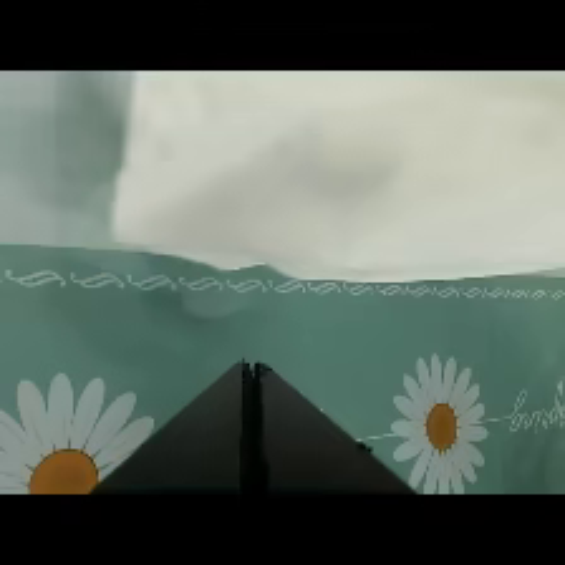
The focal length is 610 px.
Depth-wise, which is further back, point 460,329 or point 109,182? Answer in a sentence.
My answer is point 460,329.
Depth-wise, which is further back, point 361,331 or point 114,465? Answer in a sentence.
My answer is point 361,331.
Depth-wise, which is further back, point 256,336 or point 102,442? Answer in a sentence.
My answer is point 256,336.
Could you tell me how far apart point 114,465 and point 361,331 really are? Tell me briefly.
Approximately 8.3 in.
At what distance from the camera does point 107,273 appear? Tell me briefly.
Approximately 14.2 in.
